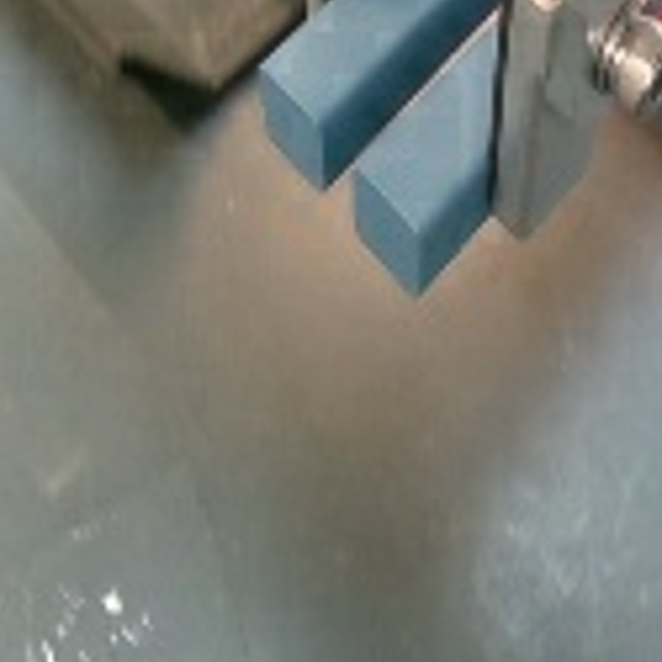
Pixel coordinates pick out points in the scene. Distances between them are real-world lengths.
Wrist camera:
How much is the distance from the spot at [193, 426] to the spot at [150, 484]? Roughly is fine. 15 millimetres
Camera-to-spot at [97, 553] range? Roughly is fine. 207 millimetres
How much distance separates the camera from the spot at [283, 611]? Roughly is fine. 200 millimetres
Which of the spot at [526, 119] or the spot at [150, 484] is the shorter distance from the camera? the spot at [526, 119]
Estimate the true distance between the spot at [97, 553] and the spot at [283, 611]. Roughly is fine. 46 millimetres
